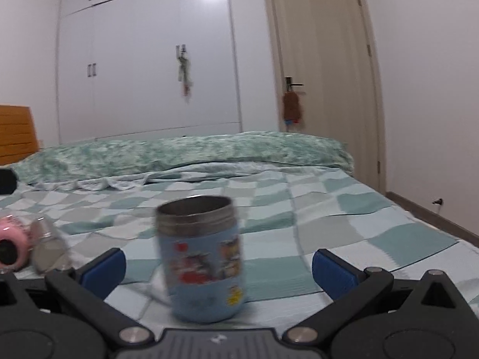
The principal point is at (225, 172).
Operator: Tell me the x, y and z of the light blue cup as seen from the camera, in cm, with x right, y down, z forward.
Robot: [-1.5, 6.4, 23.5]
